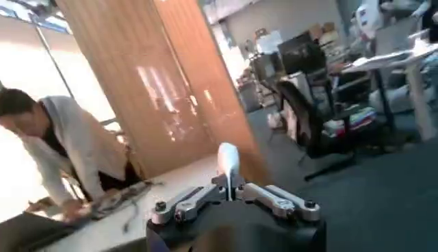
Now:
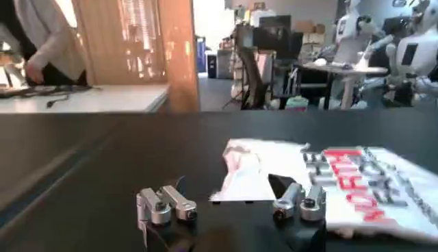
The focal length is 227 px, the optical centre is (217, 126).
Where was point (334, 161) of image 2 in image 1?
out of view
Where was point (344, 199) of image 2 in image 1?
out of view
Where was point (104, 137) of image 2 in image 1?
out of view
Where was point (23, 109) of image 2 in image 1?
[103, 243]
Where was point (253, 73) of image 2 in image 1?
[301, 105]
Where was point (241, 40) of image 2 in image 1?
[263, 72]
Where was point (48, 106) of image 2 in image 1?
[124, 231]
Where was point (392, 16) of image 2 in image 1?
out of view
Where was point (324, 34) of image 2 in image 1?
[335, 30]
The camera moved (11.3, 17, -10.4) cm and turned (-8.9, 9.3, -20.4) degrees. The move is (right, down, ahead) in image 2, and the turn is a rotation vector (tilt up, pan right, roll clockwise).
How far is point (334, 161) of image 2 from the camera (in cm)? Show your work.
In image 1: out of view, so can't triangulate
Estimated depth ≈ 37.0 cm
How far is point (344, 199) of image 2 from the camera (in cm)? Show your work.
In image 1: out of view, so can't triangulate
Estimated depth ≈ 28.7 cm
